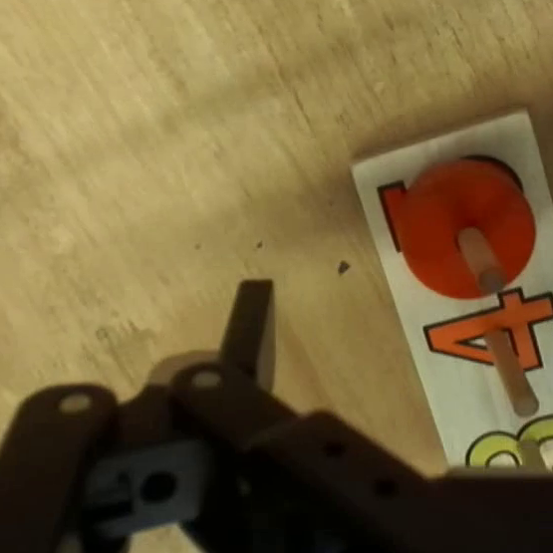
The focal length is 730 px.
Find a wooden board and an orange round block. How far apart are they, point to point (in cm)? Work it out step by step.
Wooden board: at (479, 424), depth: about 23.9 cm
Orange round block: at (462, 195), depth: about 20.8 cm
Gap in the image plane: about 7.5 cm
Depth gap = 23.9 - 20.8 = 3.1 cm
Straight-line distance = sqrt(gap in the image plane^2 + depth gap^2) = sqrt(7.5^2 + 3.1^2) = 8.1 cm
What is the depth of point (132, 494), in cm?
11.1
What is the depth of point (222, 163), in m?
0.228
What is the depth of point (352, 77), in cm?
21.8
